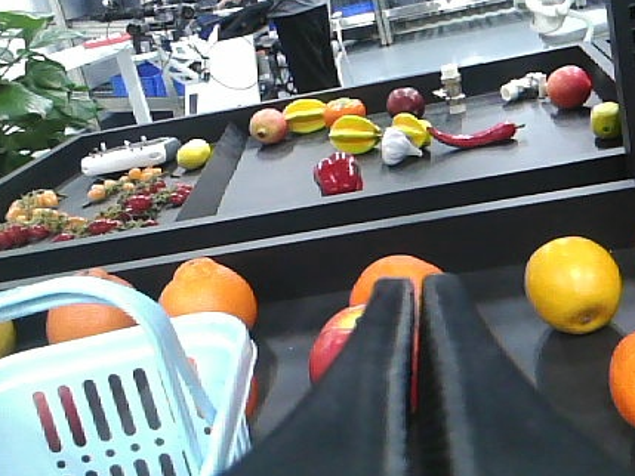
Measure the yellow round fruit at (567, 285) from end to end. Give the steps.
True size ≈ 8.5 cm
Edge pixels: (524, 285), (622, 285)
Size in pixels = 622 − 524 = 98 px
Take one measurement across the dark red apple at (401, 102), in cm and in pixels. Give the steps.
True size ≈ 7.5 cm
Edge pixels: (387, 102), (424, 102)
Size in pixels = 424 − 387 = 37 px
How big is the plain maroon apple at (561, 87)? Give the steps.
True size ≈ 7.8 cm
Edge pixels: (546, 87), (591, 87)
Size in pixels = 591 − 546 = 45 px
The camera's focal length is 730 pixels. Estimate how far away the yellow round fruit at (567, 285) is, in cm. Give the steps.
Distance = focal length × true size ÷ size in pixels = 730 × 8.5 ÷ 98 = 63.3 cm
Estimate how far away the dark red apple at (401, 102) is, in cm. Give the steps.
Distance = focal length × true size ÷ size in pixels = 730 × 7.5 ÷ 37 = 148.0 cm
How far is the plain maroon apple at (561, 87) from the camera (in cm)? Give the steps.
Distance = focal length × true size ÷ size in pixels = 730 × 7.8 ÷ 45 = 126.5 cm
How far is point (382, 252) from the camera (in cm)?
83.2
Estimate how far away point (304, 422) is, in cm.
7.7
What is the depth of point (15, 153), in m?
2.334
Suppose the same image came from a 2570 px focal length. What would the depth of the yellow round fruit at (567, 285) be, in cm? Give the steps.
Distance = focal length × true size ÷ size in pixels = 2570 × 8.5 ÷ 98 = 222.9 cm
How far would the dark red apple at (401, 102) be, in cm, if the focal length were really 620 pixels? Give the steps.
Distance = focal length × true size ÷ size in pixels = 620 × 7.5 ÷ 37 = 125.7 cm
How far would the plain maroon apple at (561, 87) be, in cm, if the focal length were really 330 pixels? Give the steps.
Distance = focal length × true size ÷ size in pixels = 330 × 7.8 ÷ 45 = 57.2 cm
